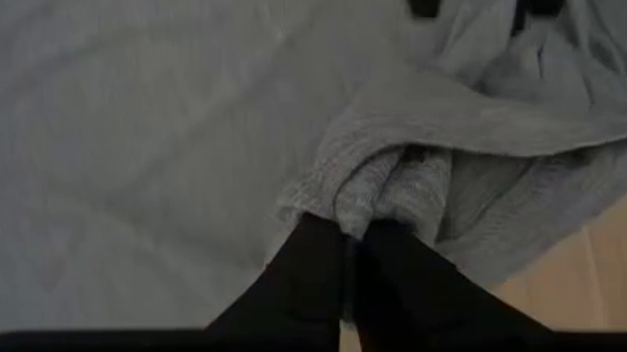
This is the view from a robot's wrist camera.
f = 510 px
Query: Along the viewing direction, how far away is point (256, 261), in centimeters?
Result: approx. 37 cm
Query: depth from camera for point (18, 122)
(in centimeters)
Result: approx. 38 cm
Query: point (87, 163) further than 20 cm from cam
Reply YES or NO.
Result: YES
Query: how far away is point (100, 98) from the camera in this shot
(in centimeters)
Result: approx. 37 cm
